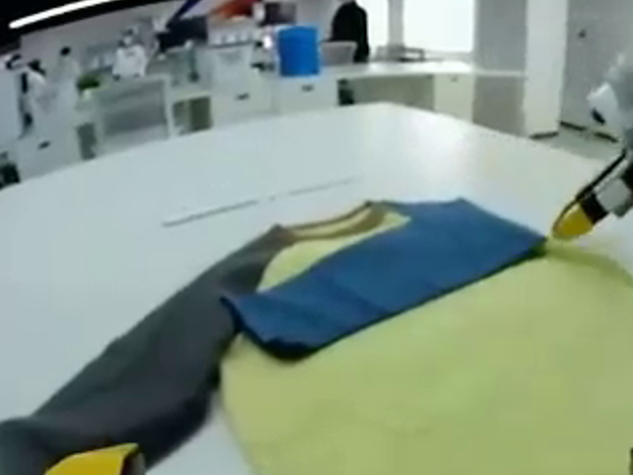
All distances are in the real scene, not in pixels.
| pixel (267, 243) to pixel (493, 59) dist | 463.7 cm |
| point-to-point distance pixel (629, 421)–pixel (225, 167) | 68.5 cm |
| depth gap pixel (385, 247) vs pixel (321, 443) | 18.6 cm |
